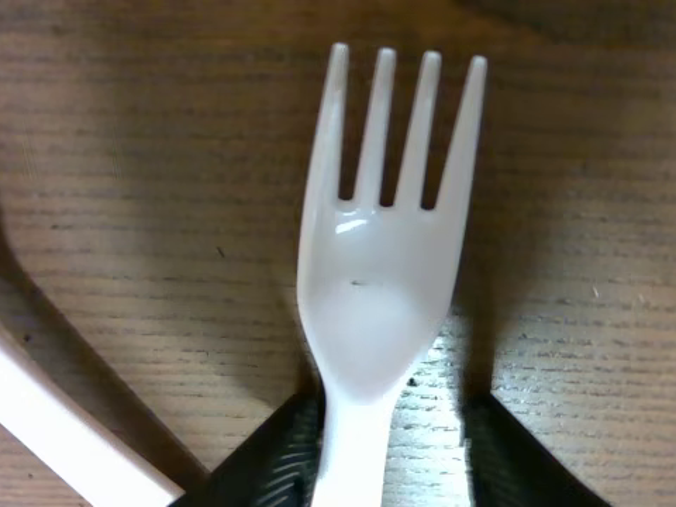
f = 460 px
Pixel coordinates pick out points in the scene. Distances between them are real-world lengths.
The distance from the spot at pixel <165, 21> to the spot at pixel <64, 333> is 6.1 cm.
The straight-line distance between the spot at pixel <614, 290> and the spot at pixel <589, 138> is 2.9 cm.
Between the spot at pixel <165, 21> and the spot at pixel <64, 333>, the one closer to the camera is the spot at pixel <165, 21>.
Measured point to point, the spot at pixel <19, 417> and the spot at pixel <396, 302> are 6.9 cm apart.
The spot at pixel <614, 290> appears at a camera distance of 7.7 cm.
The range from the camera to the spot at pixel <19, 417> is 8.6 cm.
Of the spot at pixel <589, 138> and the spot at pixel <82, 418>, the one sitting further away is the spot at pixel <82, 418>.
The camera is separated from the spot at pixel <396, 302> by 7.3 cm.
